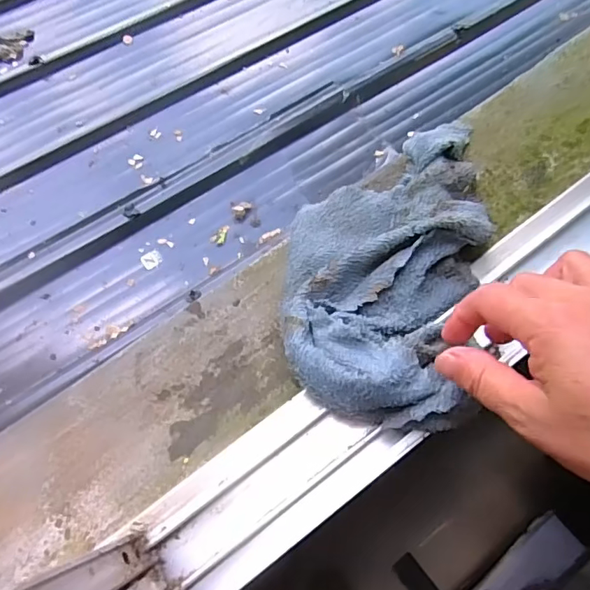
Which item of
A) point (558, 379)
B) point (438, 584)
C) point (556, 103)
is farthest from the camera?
point (438, 584)

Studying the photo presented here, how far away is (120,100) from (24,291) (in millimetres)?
463

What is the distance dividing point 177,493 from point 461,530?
34.76 inches

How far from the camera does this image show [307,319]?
1.089 ft

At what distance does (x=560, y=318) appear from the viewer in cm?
21.9

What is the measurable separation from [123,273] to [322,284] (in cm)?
68.5

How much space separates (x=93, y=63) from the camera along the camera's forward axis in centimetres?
113.4

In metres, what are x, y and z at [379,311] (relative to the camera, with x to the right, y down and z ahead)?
(0.054, 0.011, 0.334)

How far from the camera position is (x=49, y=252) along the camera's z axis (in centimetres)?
93.3

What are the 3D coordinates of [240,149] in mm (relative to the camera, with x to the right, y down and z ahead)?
(-110, -292, 1045)

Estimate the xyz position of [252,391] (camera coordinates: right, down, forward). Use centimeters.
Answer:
(-2.8, 6.3, 34.2)

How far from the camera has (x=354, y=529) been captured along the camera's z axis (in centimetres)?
109.3

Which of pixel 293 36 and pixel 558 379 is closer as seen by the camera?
pixel 558 379

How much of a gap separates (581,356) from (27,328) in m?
0.900

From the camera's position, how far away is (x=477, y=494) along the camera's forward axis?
102.3 cm

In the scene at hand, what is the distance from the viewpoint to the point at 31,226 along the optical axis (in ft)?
3.125

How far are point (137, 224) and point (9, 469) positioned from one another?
0.690 m

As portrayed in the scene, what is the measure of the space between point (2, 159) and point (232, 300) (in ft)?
2.972

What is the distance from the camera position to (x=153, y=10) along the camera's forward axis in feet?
3.927

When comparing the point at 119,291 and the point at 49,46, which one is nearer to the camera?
the point at 119,291

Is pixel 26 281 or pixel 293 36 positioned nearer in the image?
pixel 26 281

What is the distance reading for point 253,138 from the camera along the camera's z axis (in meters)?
1.057

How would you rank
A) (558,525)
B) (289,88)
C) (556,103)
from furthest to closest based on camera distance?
(289,88), (558,525), (556,103)
